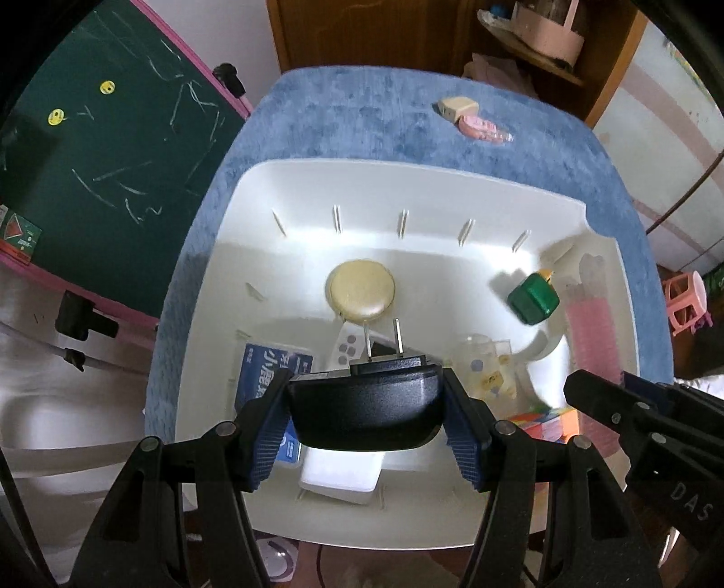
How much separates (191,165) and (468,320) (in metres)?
0.501

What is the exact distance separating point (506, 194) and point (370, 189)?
0.105 metres

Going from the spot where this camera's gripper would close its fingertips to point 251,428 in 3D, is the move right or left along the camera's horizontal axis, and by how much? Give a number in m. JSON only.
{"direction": "left", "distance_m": 0.032}

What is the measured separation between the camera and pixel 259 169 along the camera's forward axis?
179mm

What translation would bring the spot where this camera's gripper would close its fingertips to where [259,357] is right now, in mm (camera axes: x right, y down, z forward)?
(-73, 4, 54)

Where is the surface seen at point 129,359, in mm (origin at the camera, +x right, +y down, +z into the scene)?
(-362, 88, 312)

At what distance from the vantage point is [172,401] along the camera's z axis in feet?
0.667

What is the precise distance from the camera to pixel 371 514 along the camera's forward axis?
0.141m

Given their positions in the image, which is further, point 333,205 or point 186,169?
point 186,169

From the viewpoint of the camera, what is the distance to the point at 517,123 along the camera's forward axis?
0.328 metres

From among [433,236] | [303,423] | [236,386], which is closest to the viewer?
[303,423]

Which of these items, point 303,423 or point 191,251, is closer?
point 303,423

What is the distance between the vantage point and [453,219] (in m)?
0.221

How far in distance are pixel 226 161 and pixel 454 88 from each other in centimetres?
39.1

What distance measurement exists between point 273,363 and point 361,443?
112mm

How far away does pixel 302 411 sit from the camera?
0.294 feet

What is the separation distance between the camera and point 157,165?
318 millimetres

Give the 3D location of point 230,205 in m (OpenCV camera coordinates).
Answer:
(-0.090, -0.066, 0.166)

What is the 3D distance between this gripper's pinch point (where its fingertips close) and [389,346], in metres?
0.065

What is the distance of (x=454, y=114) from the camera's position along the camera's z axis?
30.3 cm

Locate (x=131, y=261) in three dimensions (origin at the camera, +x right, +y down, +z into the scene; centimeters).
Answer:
(-34.2, -6.1, 30.2)

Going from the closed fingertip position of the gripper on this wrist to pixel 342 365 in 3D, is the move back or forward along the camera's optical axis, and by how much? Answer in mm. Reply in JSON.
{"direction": "forward", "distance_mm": 64}

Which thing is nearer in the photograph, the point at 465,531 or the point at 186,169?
the point at 465,531

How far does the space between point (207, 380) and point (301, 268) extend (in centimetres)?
12.8

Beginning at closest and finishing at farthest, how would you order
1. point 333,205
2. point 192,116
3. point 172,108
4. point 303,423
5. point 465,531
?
point 303,423
point 465,531
point 333,205
point 172,108
point 192,116

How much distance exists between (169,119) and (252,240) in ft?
1.255

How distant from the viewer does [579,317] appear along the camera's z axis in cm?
10.5
